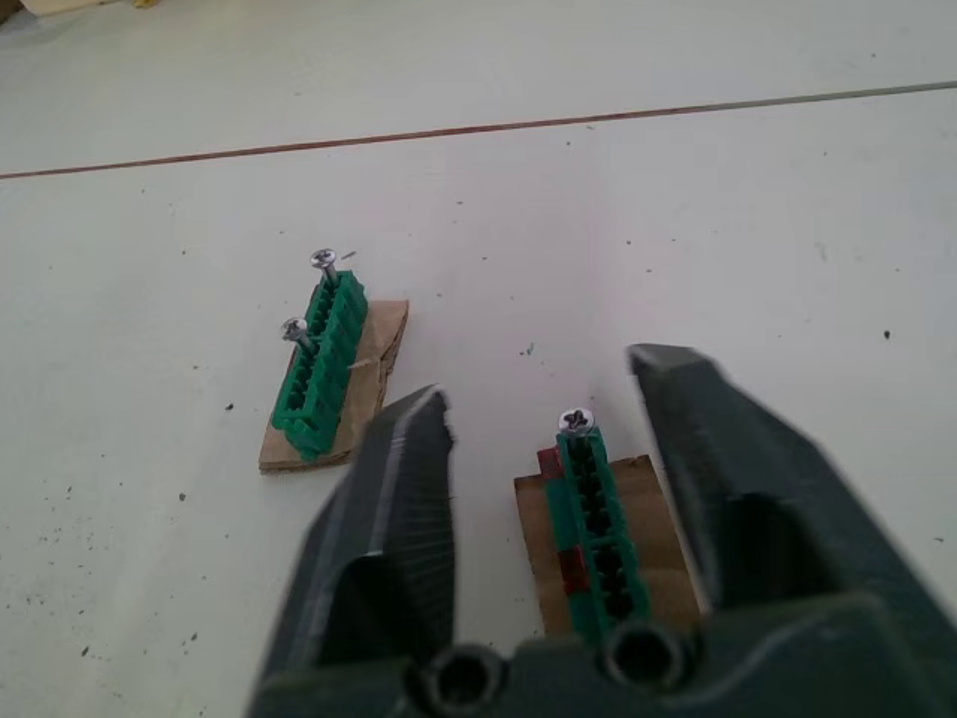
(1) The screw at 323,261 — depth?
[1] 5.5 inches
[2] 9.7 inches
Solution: [1] 5.5 inches
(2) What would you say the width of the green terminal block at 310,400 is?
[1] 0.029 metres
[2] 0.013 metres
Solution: [2] 0.013 metres
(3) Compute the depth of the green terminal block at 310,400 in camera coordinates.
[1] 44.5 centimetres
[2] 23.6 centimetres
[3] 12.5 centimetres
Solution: [3] 12.5 centimetres
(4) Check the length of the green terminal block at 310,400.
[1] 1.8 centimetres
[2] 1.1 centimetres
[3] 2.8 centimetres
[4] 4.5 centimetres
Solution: [4] 4.5 centimetres
